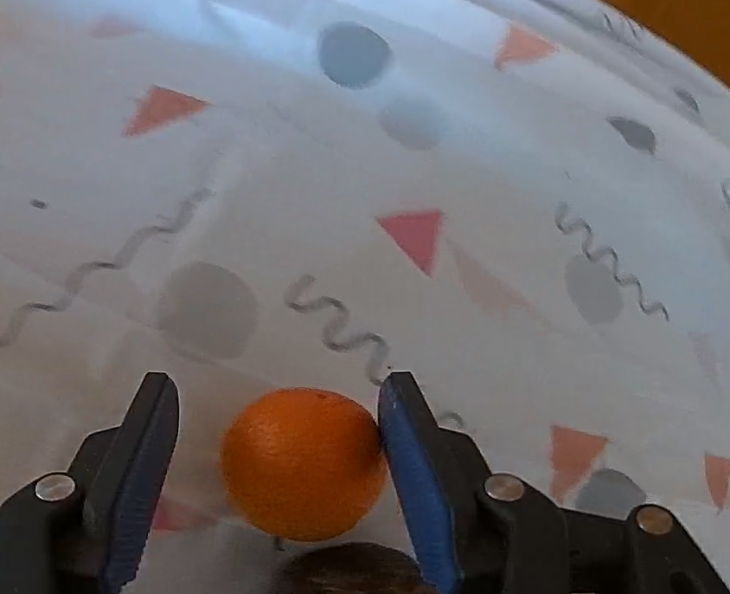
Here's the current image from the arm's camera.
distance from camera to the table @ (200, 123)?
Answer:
182 millimetres.
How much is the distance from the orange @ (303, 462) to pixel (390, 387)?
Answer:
25 millimetres.
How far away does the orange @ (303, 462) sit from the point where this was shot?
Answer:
109 millimetres.
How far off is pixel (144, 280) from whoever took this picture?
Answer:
150 millimetres.
